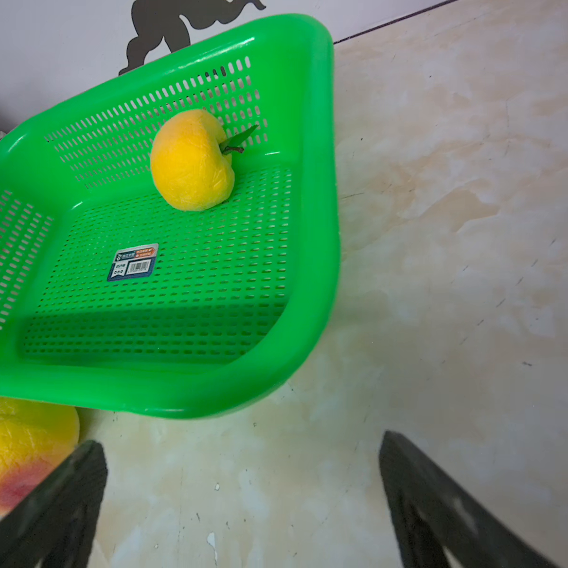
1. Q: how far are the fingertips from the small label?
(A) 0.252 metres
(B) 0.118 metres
(A) 0.252 metres
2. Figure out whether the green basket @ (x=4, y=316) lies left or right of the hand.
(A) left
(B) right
(A) left
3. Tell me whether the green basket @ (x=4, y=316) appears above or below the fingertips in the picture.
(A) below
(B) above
(B) above
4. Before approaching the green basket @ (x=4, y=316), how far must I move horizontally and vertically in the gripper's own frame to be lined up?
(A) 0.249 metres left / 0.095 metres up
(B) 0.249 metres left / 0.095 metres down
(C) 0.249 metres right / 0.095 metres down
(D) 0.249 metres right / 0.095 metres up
(B) 0.249 metres left / 0.095 metres down
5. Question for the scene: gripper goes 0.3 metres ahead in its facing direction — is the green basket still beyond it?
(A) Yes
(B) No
(B) No
